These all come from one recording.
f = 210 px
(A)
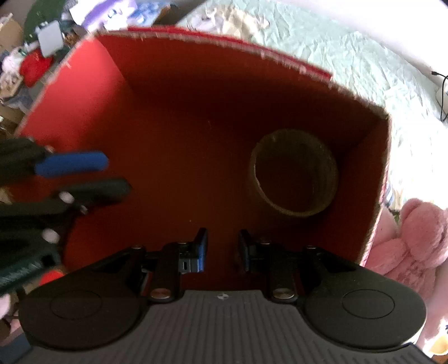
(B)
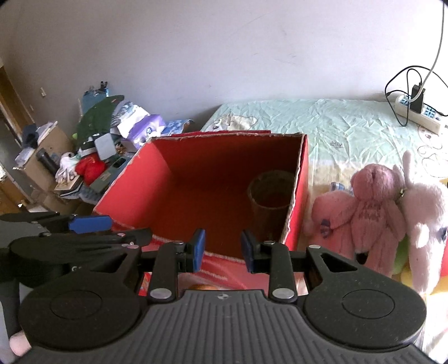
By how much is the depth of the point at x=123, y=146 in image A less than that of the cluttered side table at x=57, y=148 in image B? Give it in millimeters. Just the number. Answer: 690
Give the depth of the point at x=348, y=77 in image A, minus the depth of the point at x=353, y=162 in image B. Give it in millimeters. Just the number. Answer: -92
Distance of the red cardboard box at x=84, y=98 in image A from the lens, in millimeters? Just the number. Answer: 196
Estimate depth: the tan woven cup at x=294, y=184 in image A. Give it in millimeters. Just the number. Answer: 221
